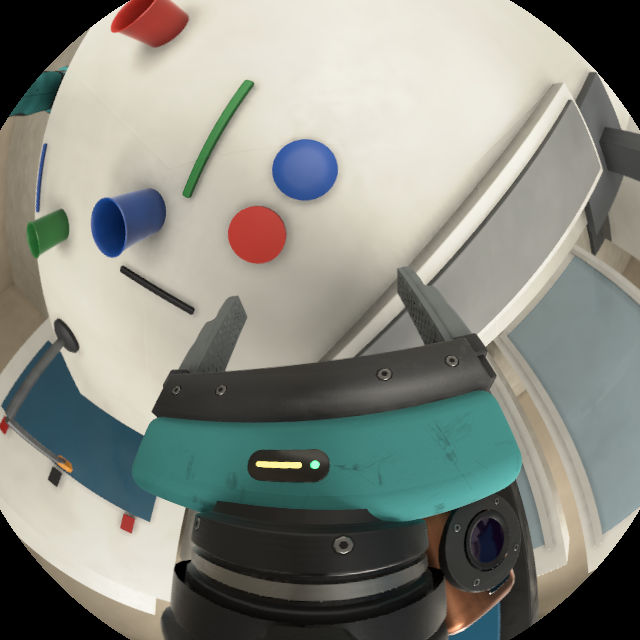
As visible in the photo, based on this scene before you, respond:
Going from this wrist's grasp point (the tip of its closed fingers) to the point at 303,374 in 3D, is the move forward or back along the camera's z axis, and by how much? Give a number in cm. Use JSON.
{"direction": "back", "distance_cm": 8.7}

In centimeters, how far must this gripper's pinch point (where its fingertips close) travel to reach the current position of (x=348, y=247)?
10.1

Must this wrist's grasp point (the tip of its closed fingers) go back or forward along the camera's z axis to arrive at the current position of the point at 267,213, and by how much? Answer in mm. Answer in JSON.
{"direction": "forward", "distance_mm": 45}

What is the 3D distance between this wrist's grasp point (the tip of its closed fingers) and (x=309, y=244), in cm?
9.7

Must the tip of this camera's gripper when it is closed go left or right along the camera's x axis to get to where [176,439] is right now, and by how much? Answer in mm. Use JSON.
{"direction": "left", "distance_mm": 40}

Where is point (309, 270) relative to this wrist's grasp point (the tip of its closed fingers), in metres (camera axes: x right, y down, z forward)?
(-0.010, -0.036, 0.092)

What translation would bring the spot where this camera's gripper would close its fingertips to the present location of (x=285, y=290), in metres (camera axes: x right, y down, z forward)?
(-0.038, -0.016, 0.107)

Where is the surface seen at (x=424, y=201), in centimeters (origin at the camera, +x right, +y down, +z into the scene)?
(10.8, -12.3, 19.3)

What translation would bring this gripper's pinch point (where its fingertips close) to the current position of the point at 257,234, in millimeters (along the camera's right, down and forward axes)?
(-61, -68, 58)

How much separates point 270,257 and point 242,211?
0.057m

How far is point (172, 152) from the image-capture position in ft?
0.511

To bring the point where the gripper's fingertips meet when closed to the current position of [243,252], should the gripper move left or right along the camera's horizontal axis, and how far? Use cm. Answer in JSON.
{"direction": "left", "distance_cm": 7.9}

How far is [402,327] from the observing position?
0.247 m

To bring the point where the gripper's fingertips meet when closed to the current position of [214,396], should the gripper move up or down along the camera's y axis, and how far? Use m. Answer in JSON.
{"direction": "down", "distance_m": 0.043}

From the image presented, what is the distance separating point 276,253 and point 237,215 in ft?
0.188

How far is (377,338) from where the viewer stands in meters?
0.260

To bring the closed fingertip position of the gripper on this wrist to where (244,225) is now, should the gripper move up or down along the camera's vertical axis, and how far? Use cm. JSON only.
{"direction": "up", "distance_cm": 7.7}

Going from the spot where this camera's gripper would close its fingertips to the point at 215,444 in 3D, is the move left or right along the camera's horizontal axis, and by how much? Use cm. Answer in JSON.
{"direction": "left", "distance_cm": 2.5}

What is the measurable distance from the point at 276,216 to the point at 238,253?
58 millimetres

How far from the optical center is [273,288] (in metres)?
0.257
